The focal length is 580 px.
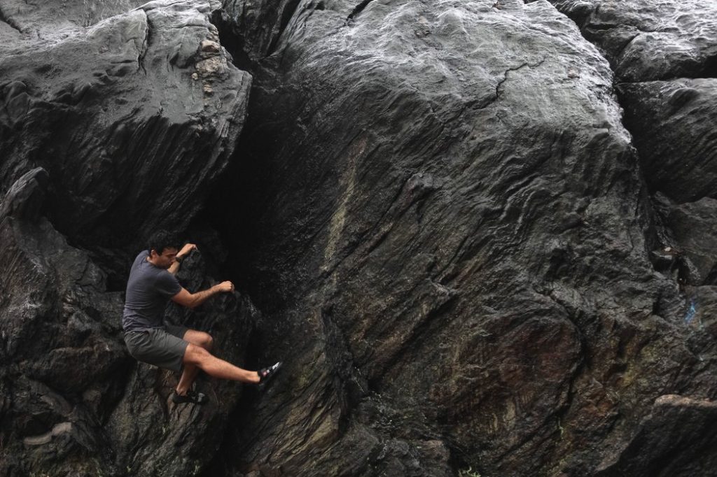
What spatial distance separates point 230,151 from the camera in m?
12.3

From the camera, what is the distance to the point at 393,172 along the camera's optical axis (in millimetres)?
12109

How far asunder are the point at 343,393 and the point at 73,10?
11896 mm

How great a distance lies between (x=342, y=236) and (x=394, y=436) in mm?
4105

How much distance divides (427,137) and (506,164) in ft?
5.65

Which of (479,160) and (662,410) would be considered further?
(479,160)

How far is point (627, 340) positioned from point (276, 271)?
716 centimetres

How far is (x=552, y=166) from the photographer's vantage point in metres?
11.4

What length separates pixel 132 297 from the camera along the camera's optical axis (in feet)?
33.9

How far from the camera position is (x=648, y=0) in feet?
51.8

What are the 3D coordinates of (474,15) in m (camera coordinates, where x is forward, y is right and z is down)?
(14.13, 2.80, -5.39)

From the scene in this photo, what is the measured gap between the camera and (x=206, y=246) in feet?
42.3

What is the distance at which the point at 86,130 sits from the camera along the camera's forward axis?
11.9 m

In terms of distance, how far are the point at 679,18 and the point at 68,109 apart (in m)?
14.6

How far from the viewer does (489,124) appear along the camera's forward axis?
11.9 meters

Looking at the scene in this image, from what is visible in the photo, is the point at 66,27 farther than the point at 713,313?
Yes

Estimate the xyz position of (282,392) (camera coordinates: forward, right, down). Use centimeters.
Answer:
(1151, -149, 302)

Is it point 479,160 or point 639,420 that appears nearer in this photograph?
point 639,420

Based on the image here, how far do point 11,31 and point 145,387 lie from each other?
8.92 meters

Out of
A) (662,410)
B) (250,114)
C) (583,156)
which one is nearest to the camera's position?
(662,410)

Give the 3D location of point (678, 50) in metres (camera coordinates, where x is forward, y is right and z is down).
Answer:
(13.80, 7.54, -4.45)

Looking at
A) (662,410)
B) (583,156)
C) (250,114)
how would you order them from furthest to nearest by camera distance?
1. (250,114)
2. (583,156)
3. (662,410)

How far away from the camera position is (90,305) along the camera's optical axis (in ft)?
36.4
